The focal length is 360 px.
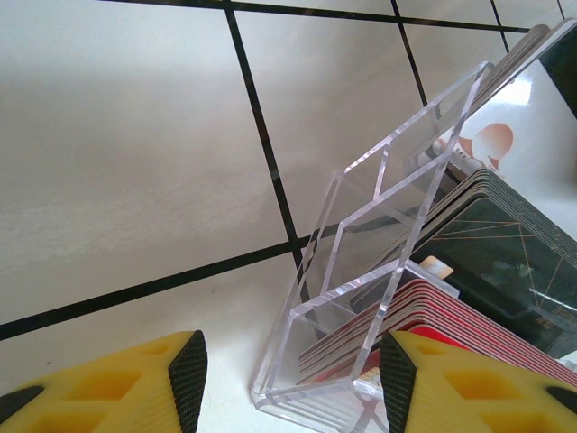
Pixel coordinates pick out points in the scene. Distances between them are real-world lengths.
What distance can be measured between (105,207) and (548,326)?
154mm

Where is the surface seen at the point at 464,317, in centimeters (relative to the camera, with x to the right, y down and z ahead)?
(5.0, 2.8, 9.9)

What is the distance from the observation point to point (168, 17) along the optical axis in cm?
13.1

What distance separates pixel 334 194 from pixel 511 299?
7.4 centimetres

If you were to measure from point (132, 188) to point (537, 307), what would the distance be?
0.457 feet

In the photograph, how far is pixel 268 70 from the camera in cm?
14.8

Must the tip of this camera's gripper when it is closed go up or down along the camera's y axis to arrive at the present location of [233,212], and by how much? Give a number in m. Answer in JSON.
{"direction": "up", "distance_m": 0.036}

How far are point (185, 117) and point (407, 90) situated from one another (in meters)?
0.12

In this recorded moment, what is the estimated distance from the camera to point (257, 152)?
139 mm

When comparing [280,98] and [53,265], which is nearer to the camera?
[53,265]

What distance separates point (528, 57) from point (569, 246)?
5.9cm

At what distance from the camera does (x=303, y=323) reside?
0.13m

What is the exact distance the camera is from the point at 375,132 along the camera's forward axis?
0.556ft

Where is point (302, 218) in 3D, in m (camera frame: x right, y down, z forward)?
(0.006, 0.000, 0.143)

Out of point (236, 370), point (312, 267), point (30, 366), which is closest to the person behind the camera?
point (30, 366)

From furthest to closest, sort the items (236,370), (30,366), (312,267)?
(312,267) → (236,370) → (30,366)

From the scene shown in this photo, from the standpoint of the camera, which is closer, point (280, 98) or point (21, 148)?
point (21, 148)

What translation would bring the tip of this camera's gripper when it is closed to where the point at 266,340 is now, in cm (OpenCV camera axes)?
(-0.9, 0.9, 3.3)

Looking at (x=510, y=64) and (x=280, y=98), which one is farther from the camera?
(x=280, y=98)

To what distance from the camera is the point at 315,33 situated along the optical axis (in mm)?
163

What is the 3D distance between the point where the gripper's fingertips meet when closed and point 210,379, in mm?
39

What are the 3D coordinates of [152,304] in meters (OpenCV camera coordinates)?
(-0.042, 0.027, 0.112)

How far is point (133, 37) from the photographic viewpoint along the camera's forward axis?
0.12m

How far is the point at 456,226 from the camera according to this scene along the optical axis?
0.10 m

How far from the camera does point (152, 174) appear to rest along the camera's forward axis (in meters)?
0.12

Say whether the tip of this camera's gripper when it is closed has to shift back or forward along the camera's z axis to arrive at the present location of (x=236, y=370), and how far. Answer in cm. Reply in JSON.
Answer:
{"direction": "forward", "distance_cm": 2.7}

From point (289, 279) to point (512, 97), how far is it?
0.09 metres
